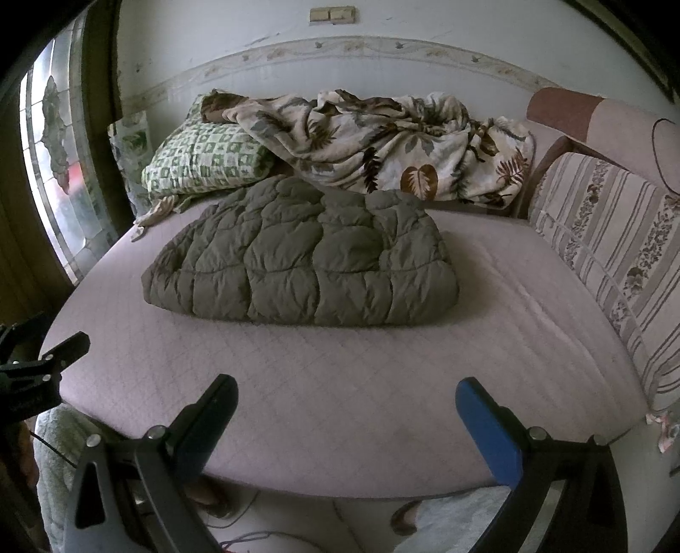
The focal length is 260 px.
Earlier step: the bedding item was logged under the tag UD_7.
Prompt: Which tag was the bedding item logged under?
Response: UD_7

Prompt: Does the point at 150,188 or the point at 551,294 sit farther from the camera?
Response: the point at 150,188

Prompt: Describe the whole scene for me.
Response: A camera looks over a bed set against a pale wall, with a window on the left and a striped cushion on the right. Soft bedding is piled on the bed, and dark gripper parts show along the lower edge. The wall has a decorative border and a switch plate near the top.

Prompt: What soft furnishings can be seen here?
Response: A quilted item, a leaf-print blanket, a green patterned pillow, a striped cushion and a mattress.

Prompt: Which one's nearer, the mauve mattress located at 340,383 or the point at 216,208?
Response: the mauve mattress located at 340,383

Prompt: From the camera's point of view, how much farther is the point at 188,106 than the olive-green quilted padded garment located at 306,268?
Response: 406 millimetres

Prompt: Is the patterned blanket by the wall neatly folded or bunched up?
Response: It is bunched up in a loose heap.

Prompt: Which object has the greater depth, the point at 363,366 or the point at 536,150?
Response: the point at 536,150

